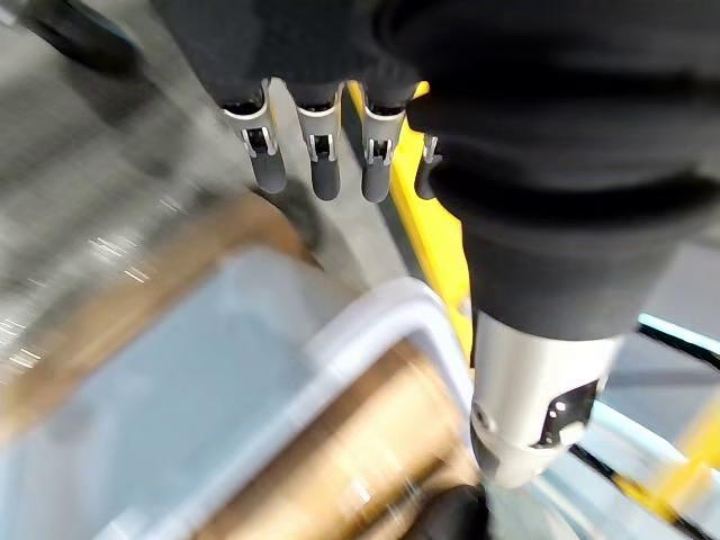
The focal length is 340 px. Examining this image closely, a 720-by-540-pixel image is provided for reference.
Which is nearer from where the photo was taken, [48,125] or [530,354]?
[530,354]

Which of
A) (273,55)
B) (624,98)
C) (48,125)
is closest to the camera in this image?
(624,98)

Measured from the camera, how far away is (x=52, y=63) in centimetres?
38.8

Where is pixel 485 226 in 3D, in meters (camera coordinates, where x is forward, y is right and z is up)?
(0.067, 0.023, 0.010)

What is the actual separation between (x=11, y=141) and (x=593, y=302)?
1.937 ft

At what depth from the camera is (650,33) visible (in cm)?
4.1

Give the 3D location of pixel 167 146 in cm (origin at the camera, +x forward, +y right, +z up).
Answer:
(48.0, -28.4, 18.5)

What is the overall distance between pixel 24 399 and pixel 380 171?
0.630m

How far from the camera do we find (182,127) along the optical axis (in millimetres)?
482

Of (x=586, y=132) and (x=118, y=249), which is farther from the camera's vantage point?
(x=118, y=249)

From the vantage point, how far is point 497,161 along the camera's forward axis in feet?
0.202

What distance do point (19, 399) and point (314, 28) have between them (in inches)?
26.55

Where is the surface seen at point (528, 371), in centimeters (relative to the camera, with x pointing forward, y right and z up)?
(8.6, 4.0, -2.3)

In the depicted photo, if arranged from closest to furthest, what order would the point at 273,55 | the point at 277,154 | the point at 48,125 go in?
the point at 273,55 → the point at 277,154 → the point at 48,125

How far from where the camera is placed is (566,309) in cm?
7.0

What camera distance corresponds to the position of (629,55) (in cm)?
4.4

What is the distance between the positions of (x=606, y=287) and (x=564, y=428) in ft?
0.177

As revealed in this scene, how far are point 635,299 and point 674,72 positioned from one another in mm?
41

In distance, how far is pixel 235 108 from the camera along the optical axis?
0.123 metres

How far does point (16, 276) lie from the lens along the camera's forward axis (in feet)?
1.434

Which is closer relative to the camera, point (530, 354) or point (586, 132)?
point (586, 132)

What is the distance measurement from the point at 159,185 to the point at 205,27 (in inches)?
19.87

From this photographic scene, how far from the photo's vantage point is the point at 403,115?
0.128 m
